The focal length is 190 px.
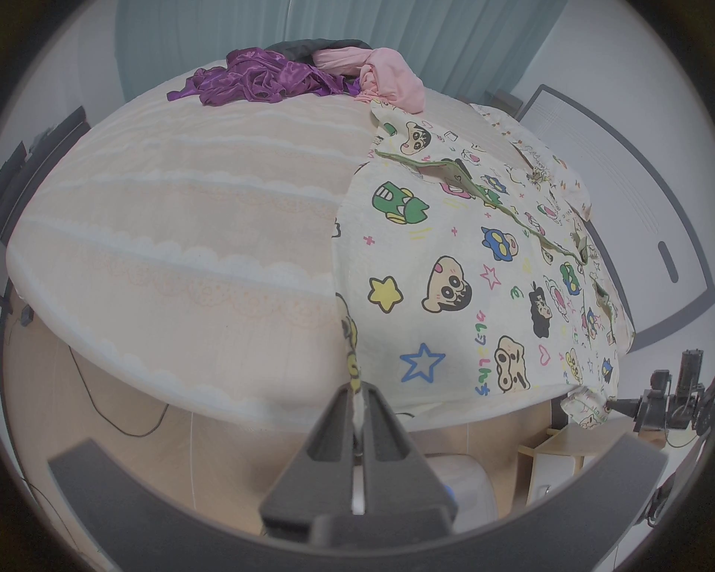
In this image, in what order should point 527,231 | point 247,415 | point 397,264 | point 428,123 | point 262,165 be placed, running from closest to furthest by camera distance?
point 247,415
point 397,264
point 262,165
point 527,231
point 428,123

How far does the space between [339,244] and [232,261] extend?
2.63 inches

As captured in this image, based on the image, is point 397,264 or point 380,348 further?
point 397,264

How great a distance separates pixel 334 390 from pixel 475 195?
0.236 meters

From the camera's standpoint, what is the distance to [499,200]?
0.688ft

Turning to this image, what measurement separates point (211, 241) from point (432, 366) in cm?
15.6

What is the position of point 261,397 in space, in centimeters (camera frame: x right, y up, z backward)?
(-4.6, -5.4, -8.0)

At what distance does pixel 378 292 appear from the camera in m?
0.109

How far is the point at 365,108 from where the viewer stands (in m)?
0.259

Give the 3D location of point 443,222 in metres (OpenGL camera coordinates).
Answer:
(0.071, 0.052, -0.145)

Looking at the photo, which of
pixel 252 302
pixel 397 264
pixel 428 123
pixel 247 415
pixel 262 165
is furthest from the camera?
pixel 428 123

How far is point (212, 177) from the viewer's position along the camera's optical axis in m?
0.128

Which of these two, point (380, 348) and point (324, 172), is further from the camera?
point (324, 172)

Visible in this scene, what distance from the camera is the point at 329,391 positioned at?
0.291ft

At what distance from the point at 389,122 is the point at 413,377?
1.034ft

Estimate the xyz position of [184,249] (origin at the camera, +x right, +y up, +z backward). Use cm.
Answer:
(-11.2, 2.4, -9.9)

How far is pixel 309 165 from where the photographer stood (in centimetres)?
15.9

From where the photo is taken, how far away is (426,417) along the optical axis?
93mm

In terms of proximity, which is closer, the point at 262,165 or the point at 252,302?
the point at 252,302

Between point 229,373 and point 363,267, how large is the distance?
3.67 inches

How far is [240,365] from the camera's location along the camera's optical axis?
0.083 m

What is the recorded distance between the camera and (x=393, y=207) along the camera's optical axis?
0.457 feet

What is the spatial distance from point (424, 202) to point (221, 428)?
0.204 meters
